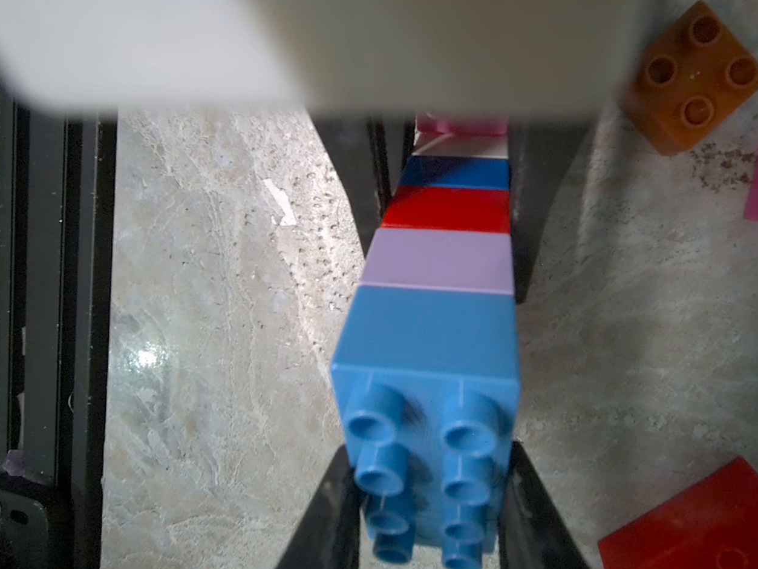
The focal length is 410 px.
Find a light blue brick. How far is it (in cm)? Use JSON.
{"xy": [429, 341], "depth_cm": 7.3}
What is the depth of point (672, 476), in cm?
15.0
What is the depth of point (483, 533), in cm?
8.2
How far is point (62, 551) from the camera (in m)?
0.21
